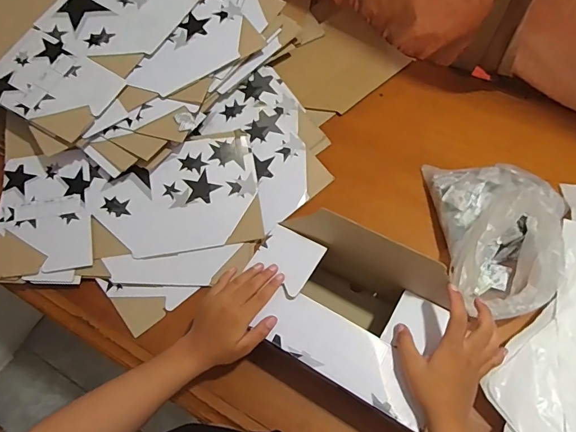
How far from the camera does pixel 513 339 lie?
22.25 inches

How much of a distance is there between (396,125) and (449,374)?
0.47 m

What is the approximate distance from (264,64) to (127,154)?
0.31 metres

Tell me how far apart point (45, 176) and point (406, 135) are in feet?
2.10

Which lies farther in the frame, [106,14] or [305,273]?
[106,14]

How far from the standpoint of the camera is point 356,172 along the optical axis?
72.9cm

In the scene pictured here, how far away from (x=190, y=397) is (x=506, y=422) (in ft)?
1.36

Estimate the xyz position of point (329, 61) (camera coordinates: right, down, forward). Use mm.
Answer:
(83, -311, 814)

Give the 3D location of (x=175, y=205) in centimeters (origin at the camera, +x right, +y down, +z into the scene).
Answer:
(-18.8, -1.7, 66.8)

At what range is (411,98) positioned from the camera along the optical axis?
79.4 centimetres

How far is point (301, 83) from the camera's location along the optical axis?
0.79m

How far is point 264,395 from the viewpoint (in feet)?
1.90

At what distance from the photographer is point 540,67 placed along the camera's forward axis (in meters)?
0.72

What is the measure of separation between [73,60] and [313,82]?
0.43 metres

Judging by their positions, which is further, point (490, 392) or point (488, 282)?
point (488, 282)

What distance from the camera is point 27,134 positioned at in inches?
25.98

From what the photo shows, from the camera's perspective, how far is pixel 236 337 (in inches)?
19.64

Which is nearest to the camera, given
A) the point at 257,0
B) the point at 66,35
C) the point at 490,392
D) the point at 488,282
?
the point at 490,392

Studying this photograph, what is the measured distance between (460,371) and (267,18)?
666 mm

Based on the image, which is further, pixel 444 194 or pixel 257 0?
pixel 257 0

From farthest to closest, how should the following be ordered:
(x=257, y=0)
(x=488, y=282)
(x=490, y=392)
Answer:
(x=257, y=0), (x=488, y=282), (x=490, y=392)

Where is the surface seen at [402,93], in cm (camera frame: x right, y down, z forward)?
(22.4, -24.2, 80.2)

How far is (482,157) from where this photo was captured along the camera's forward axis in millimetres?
722
